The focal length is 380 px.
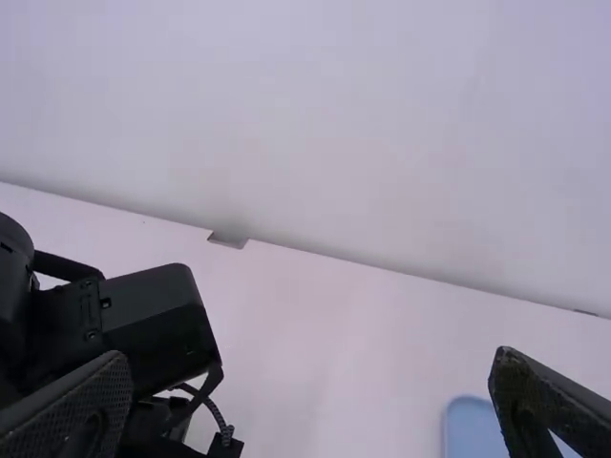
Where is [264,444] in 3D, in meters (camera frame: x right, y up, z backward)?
(-0.042, -0.212, -0.374)

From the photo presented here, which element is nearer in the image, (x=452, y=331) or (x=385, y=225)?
(x=452, y=331)

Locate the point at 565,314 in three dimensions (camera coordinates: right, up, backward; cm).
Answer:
(38.6, -12.1, -55.3)

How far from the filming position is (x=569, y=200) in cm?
48.5

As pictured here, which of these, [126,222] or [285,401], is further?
[126,222]

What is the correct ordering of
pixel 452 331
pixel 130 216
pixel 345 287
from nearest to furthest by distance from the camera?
pixel 452 331 → pixel 345 287 → pixel 130 216

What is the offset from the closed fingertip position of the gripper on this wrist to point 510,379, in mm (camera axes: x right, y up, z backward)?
(46, 1, 10)

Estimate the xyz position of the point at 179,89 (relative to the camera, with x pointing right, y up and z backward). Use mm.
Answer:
(-187, 212, -546)

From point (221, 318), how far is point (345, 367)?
0.569ft

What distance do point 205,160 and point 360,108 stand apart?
264 mm

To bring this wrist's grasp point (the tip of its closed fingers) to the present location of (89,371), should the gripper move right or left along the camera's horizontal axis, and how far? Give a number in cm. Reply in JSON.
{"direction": "left", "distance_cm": 4.7}

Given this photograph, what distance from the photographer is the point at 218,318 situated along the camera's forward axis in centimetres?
49.9

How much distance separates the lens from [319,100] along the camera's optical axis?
1.642 feet

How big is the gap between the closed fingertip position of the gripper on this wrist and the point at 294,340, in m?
0.40

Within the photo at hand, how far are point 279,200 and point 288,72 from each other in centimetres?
19.9

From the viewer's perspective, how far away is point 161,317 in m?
0.18

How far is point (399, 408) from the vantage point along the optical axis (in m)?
0.41

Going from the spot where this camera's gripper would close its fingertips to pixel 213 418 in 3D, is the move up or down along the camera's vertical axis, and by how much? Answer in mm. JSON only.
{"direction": "down", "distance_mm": 159}

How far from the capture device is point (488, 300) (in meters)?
0.57

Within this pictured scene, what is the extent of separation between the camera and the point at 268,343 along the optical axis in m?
0.47

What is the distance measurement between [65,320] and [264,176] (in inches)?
17.29

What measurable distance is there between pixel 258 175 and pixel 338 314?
0.25 metres

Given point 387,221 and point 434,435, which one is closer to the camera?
point 434,435

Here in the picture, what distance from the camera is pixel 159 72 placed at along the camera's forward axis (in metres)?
0.54

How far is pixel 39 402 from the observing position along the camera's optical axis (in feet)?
0.22

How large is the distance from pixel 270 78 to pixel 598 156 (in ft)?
1.38

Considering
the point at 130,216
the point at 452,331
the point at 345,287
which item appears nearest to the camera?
the point at 452,331
